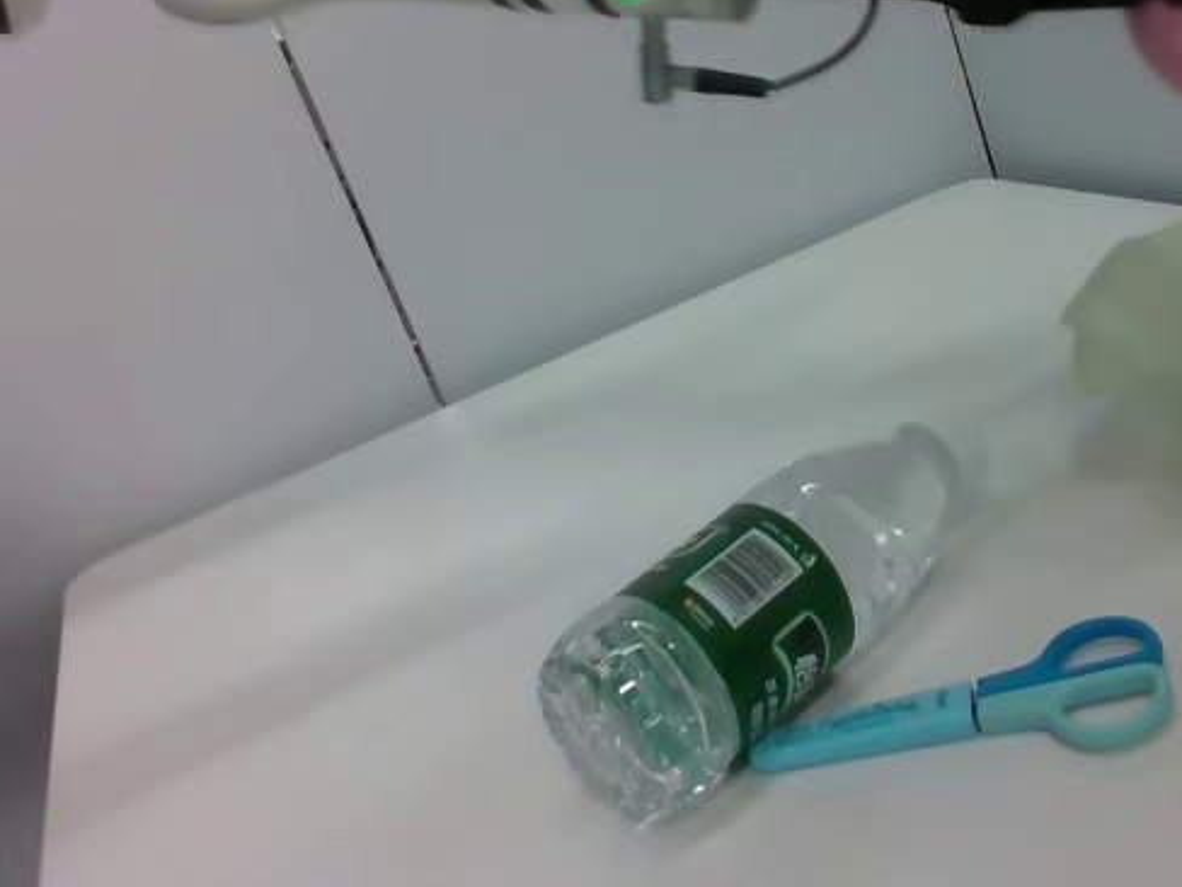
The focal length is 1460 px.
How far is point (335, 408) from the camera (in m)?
0.87
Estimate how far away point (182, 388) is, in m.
0.83
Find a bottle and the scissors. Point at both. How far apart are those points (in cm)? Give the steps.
Bottle: pixel (713, 650), depth ≈ 41.3 cm
Scissors: pixel (1042, 694), depth ≈ 41.6 cm
Offset across the image ≈ 9.4 cm
Depth offset = 41.6 - 41.3 = 0.3 cm
Total distance = √(offset across the image² + depth offset²) = √(9.4² + 0.3²) = 9.4 cm
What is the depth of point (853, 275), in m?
0.87
